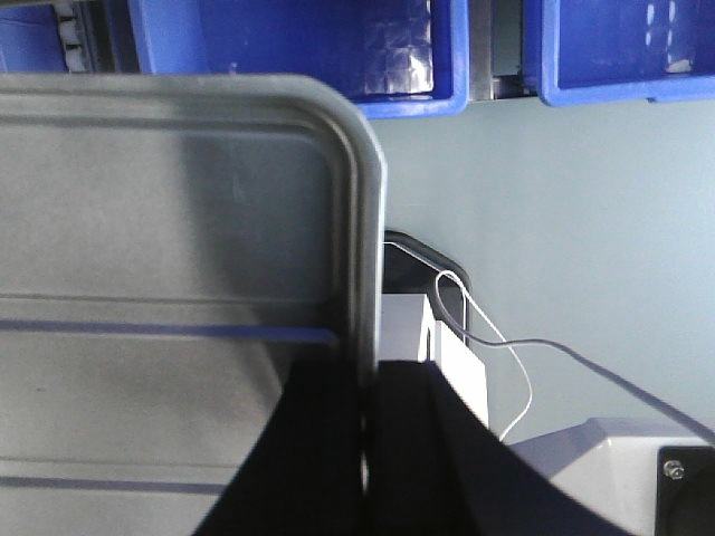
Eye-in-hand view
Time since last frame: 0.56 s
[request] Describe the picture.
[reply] A close-up wrist-camera view shows a grey tray or bin with a raised rim on the left, blue containers along the top, and a pale grey surface with cables and white equipment on the right.
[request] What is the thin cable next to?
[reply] It is next to a white and black piece of equipment.
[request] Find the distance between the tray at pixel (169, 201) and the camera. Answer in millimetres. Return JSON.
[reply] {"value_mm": 106}
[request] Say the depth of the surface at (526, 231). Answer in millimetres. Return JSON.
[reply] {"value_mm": 1041}
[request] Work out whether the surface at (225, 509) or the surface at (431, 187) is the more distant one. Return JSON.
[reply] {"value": "surface at (431, 187)"}
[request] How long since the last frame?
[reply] 0.56 s
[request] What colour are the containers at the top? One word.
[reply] Blue
